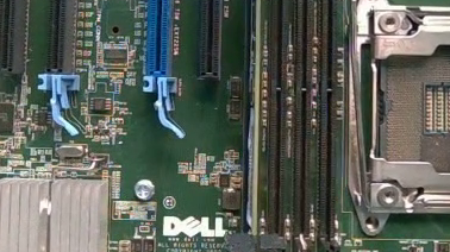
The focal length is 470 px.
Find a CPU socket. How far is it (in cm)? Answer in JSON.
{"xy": [445, 133], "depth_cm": 19.1}
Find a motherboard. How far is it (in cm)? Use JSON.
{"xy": [198, 14], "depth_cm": 19.7}
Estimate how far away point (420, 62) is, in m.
0.19
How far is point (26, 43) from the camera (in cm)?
19.6
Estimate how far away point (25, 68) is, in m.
0.20
